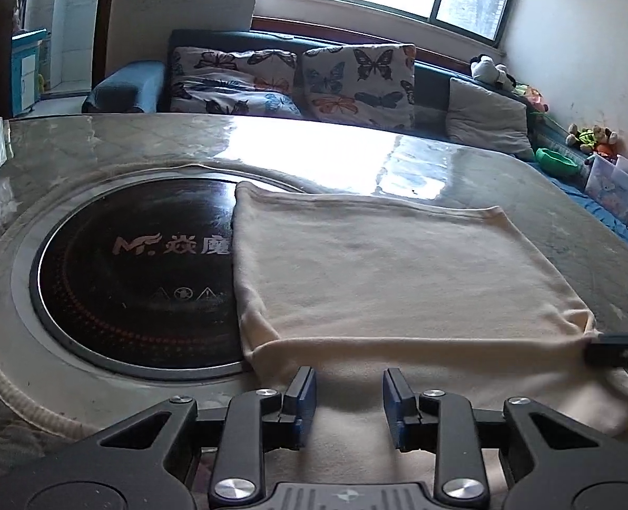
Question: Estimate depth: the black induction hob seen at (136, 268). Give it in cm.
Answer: From the lens, the black induction hob seen at (136, 268) is about 25 centimeters away.

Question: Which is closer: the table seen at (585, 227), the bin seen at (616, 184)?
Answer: For the table seen at (585, 227) versus the bin seen at (616, 184), closer to the camera is the table.

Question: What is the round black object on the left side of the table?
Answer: It is a cooktop with a glossy black surface.

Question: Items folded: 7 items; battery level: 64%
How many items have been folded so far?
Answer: 7 items have been folded so far.

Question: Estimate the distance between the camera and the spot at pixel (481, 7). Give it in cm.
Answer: The estimated depth of the spot at pixel (481, 7) from the camera is 253 centimeters.

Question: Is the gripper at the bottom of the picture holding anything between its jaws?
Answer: No, its jaws are open with nothing gripped between them.

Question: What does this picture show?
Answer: A two-jawed gripper is in front of a beige cloth laid on a shiny table with a round black cooktop set into it, with a blue sofa and cushions behind.

